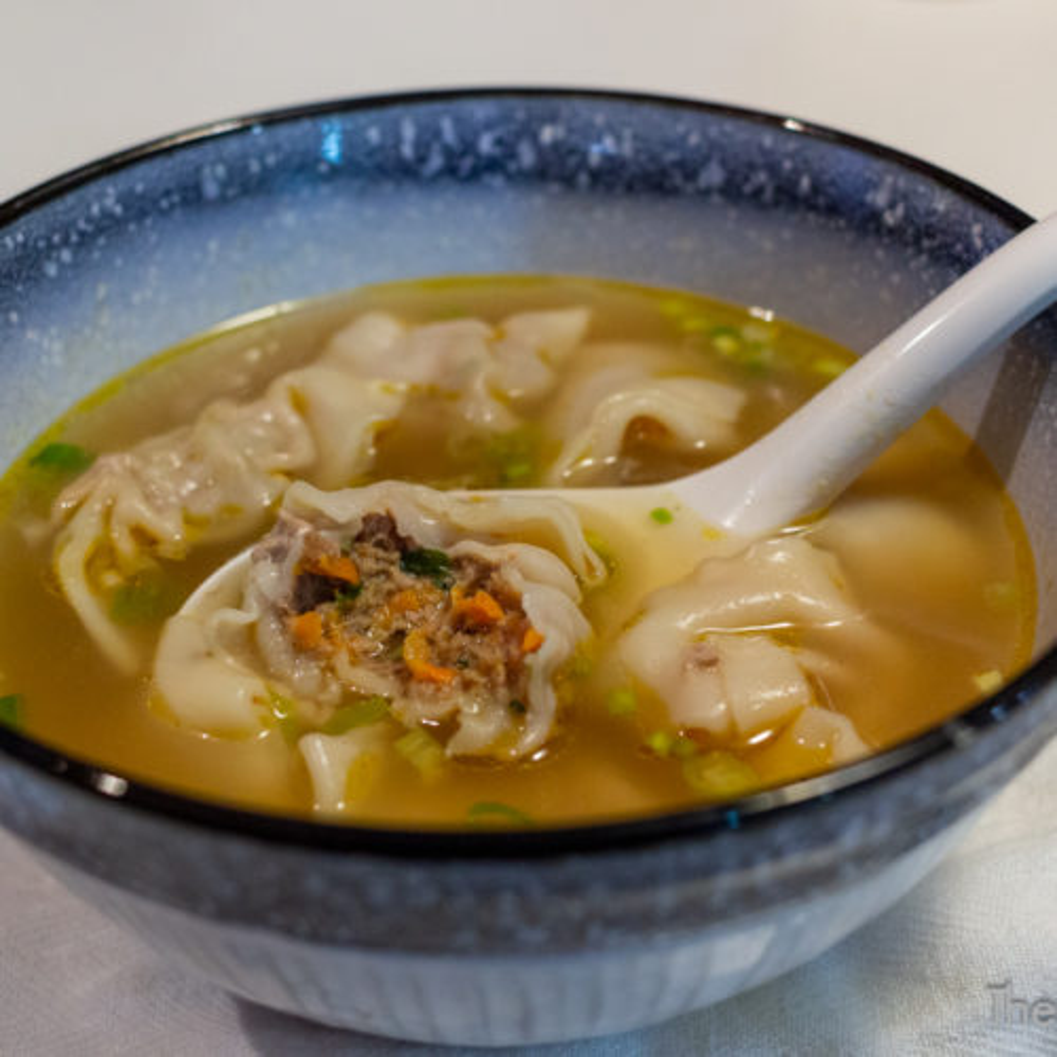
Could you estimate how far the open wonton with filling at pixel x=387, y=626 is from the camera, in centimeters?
Roughly 27.1 centimeters from the viewpoint.

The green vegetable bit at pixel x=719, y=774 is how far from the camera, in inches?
About 9.9 inches from the camera.

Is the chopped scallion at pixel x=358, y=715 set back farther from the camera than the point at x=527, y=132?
Nope

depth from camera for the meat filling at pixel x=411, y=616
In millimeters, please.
About 271 millimeters from the camera.

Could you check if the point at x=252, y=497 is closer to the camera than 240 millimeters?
Nope

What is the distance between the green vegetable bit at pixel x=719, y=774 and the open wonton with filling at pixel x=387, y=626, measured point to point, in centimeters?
They're about 5.2 centimeters apart.

